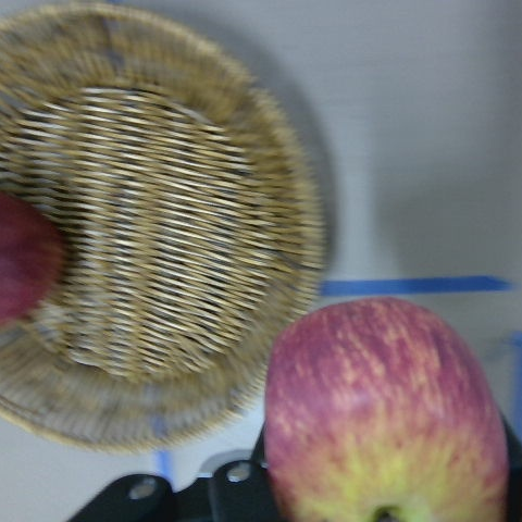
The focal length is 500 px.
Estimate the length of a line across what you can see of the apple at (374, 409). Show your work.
Physical size ≈ 5.2 cm
Endpoints: (265, 409), (498, 409)
Size in pixels = 498 - 265 = 233 px
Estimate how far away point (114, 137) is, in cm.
29.8
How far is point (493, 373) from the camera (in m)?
0.314
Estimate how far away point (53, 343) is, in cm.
32.6
